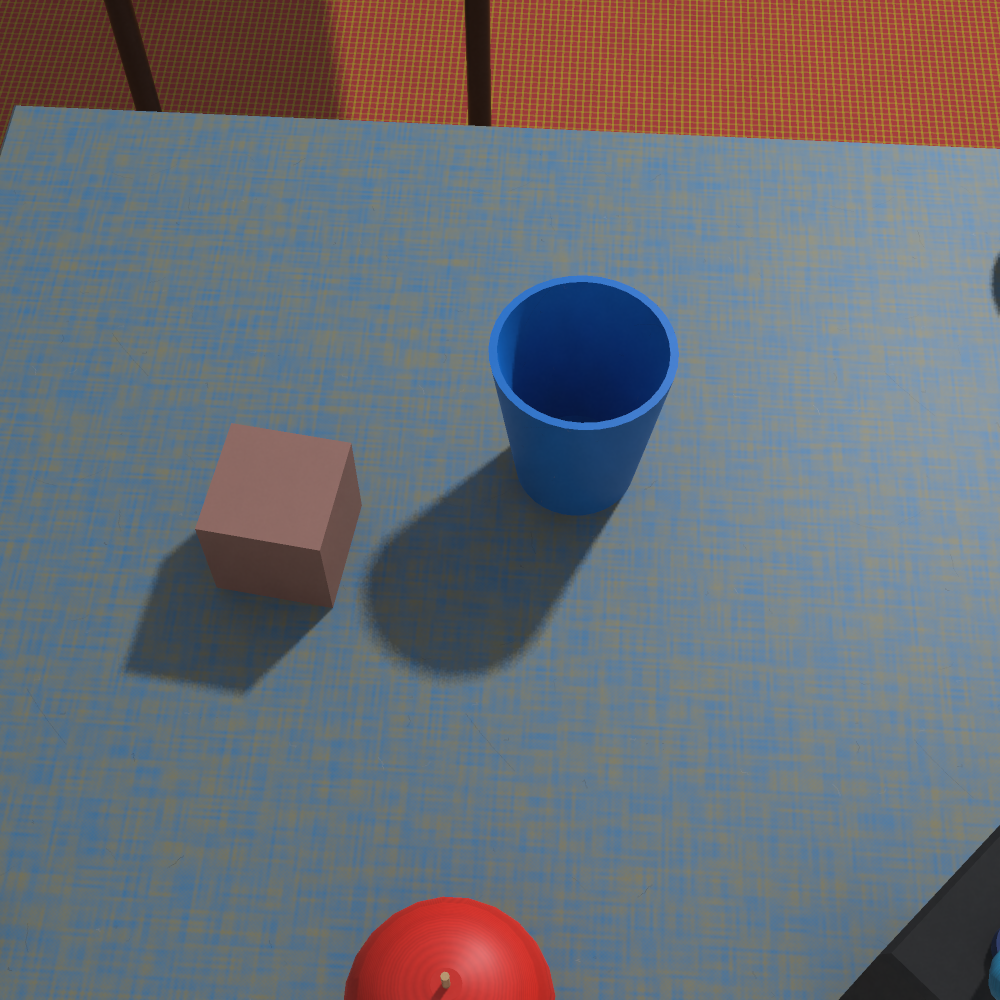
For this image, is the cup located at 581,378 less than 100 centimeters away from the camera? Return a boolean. True
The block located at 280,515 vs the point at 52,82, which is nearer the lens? That would be the block located at 280,515.
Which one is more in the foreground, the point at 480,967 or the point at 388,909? The point at 480,967 is closer to the camera.
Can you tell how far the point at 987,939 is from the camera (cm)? I'd estimate 39.7 centimeters.
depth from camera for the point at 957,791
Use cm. Looks like 52.2 centimeters.
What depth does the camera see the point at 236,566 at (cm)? Its depth is about 54.4 centimeters.
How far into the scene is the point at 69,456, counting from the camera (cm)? The depth is 59.4 centimeters.
